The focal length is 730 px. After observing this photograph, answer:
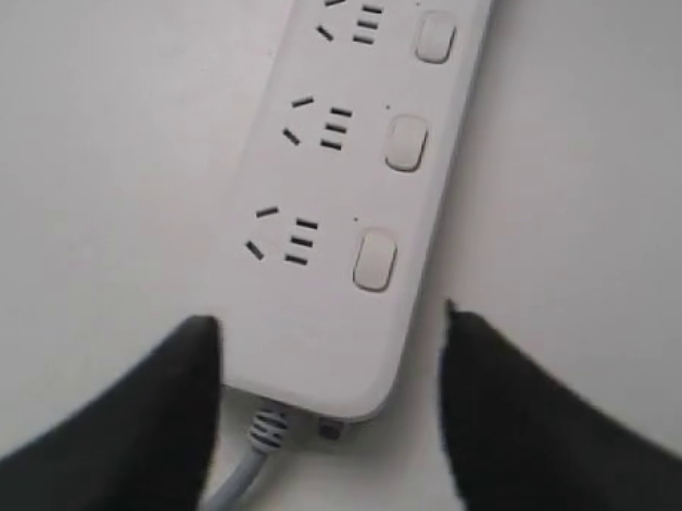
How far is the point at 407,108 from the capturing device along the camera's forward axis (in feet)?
0.830

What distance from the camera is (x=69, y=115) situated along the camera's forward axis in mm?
309

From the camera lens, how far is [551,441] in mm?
81

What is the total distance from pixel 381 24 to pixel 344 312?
0.105 m

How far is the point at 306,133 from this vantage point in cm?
25.3

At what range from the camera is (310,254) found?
0.245 m

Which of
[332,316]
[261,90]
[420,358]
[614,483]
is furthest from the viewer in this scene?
[261,90]

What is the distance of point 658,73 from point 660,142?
29mm

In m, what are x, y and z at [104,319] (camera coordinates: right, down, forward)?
(-0.089, 0.024, 0.279)

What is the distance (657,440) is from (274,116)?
0.170m

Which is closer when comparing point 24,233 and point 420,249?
point 420,249

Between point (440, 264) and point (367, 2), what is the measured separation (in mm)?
100

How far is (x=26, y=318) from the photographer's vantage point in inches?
11.39

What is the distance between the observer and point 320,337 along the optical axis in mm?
238

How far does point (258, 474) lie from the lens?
24.0cm

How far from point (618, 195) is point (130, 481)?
0.238m

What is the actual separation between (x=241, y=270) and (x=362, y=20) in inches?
3.96

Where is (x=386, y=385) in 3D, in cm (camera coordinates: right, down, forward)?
(1.4, 4.0, 23.3)

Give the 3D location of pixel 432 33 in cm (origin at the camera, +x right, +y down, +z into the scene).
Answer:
(3.3, -7.9, 25.7)

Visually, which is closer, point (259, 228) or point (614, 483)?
point (614, 483)

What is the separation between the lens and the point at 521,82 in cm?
28.6

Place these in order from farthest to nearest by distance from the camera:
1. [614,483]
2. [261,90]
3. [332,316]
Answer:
1. [261,90]
2. [332,316]
3. [614,483]
